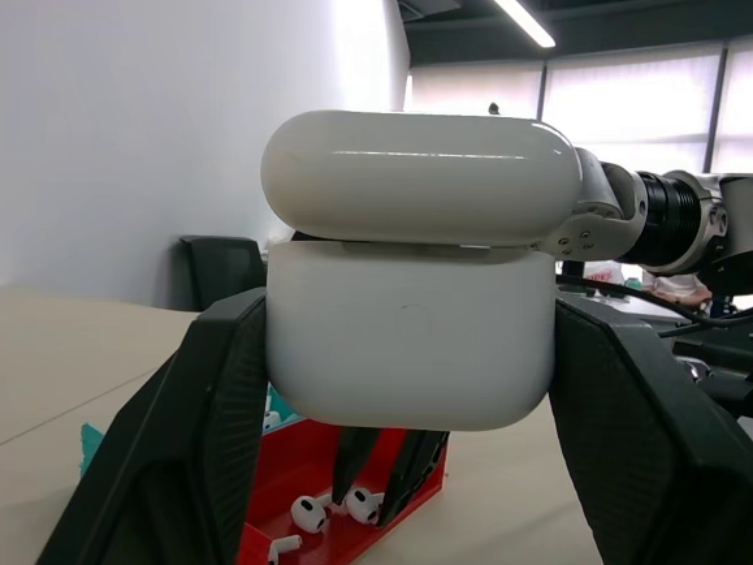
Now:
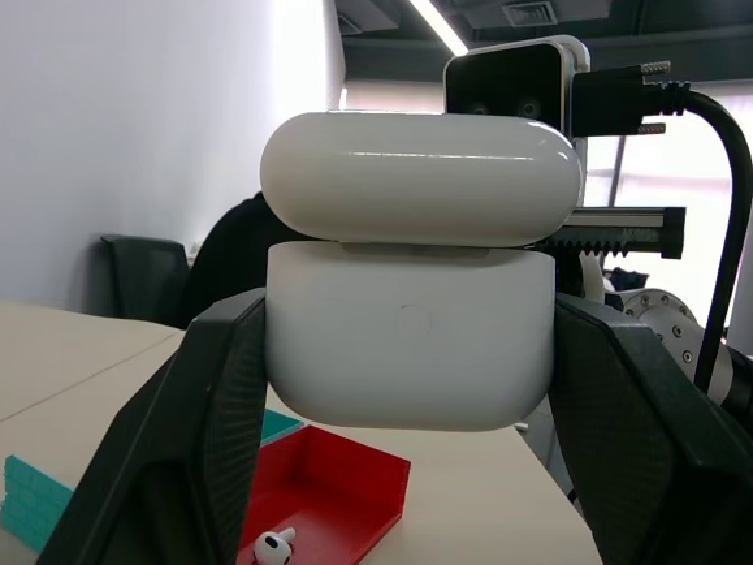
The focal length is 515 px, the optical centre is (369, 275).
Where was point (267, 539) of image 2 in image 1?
[303, 502]
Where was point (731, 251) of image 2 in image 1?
moved
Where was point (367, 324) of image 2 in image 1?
moved
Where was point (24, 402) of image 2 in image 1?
[102, 385]
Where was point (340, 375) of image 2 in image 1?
moved
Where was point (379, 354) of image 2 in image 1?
moved
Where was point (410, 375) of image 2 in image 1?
moved
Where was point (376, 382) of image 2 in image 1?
moved
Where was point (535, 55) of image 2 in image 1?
moved
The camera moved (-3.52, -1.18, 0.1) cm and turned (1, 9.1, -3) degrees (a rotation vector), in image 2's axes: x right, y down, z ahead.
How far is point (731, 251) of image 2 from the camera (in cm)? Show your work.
Match in image 1: it moved, so can't triangulate
Depth by eye ≈ 15.8 cm
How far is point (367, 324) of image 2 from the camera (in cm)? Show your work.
Match in image 1: it moved, so can't triangulate
Depth by eye ≈ 8.6 cm
